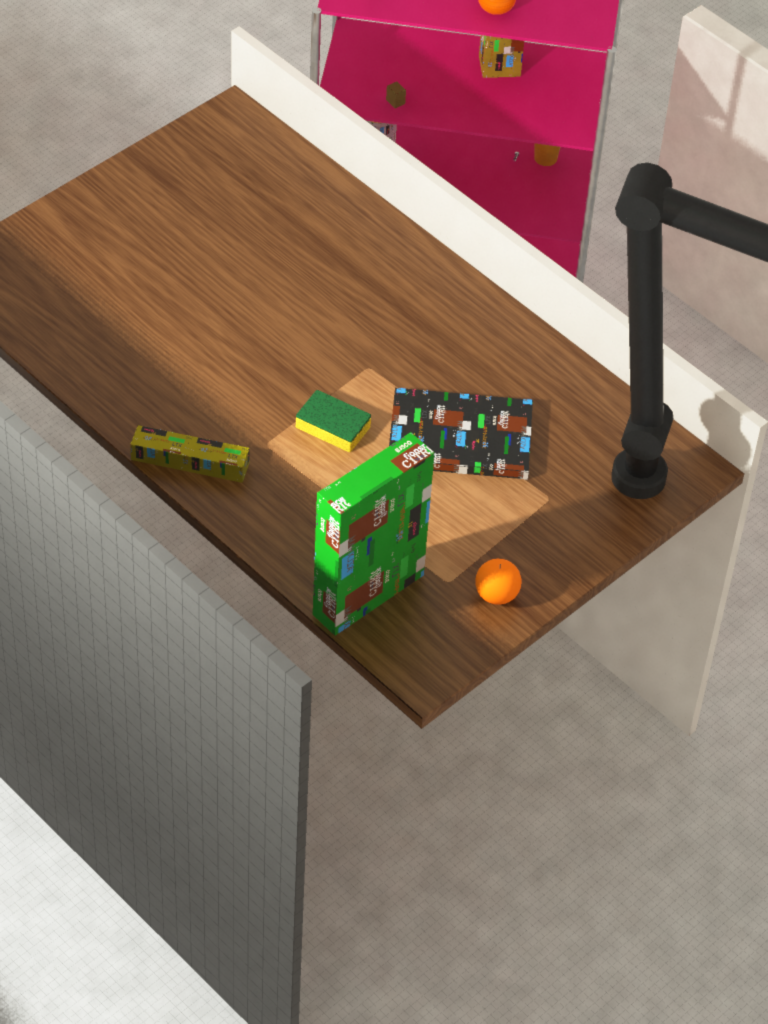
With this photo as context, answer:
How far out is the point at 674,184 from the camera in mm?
5638

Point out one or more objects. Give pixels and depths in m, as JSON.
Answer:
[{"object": "book", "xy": [467, 430], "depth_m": 4.506}, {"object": "box", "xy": [190, 453], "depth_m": 4.421}]

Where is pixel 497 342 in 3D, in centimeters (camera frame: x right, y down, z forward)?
(20.0, -29.9, 467.0)

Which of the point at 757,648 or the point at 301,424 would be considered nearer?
the point at 301,424

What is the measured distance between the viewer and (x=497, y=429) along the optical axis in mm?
4510

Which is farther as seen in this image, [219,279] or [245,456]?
[219,279]

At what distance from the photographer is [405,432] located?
4.50 meters

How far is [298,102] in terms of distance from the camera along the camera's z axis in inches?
194.40

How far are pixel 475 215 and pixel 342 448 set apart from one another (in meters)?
0.52

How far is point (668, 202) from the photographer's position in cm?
397.9

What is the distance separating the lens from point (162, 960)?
4731mm

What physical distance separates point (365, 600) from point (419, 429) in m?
0.40

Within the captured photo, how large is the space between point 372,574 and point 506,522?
0.32 metres

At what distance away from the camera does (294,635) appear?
520.6 cm

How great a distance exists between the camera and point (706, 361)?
572.5 cm

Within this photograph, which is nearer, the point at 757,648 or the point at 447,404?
the point at 447,404

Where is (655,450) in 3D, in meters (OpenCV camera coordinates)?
(0.447, -0.101, 4.356)

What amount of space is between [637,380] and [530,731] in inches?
41.08
